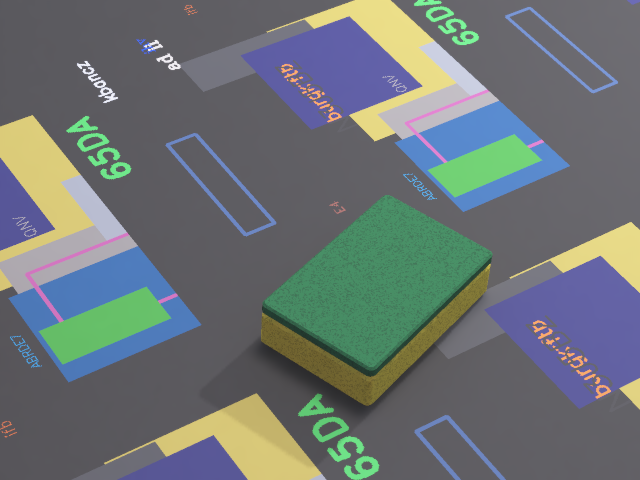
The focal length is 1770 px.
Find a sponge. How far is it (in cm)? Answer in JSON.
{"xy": [375, 298], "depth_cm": 77.0}
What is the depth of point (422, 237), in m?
0.799
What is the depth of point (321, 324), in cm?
75.8
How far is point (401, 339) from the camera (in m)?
0.754
